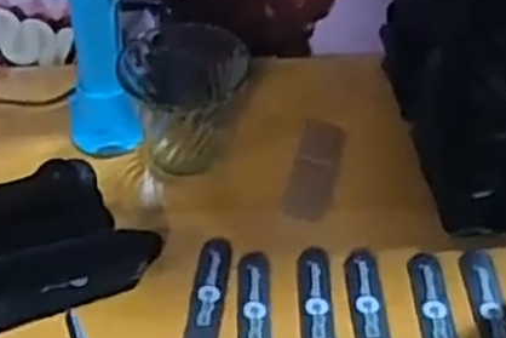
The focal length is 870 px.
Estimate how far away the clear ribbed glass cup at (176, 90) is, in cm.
59.9
